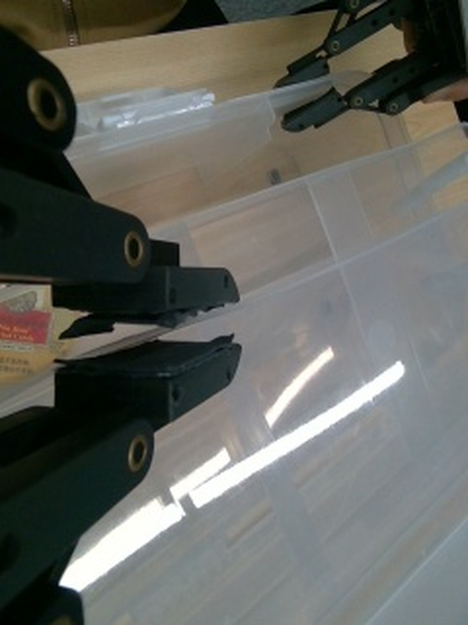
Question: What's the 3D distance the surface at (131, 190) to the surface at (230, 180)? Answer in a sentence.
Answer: I get 8.2 centimeters.

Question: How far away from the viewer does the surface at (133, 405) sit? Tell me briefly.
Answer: About 7.7 centimeters from the camera.

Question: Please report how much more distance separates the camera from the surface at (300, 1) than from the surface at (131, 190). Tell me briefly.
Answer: 87.3 centimeters.

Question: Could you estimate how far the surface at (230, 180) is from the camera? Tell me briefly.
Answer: 32.9 centimeters from the camera.

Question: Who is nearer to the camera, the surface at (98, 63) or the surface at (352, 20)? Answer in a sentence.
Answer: The surface at (352, 20) is in front.

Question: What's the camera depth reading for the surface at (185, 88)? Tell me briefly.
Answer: 31.3 centimeters or so.

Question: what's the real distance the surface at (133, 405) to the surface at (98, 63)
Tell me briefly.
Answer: Approximately 28.9 centimeters.

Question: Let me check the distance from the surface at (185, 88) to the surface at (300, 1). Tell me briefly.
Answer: Roughly 113.9 centimeters in a straight line.

